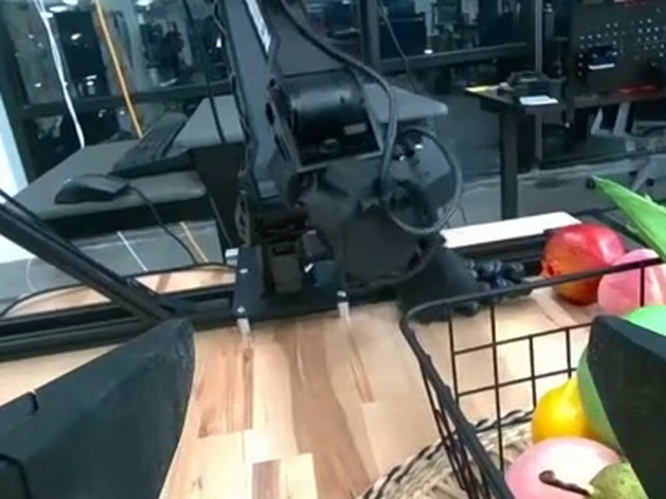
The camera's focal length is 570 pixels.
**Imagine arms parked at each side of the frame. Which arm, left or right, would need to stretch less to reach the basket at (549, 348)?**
right

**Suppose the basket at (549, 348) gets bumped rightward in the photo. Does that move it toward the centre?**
no

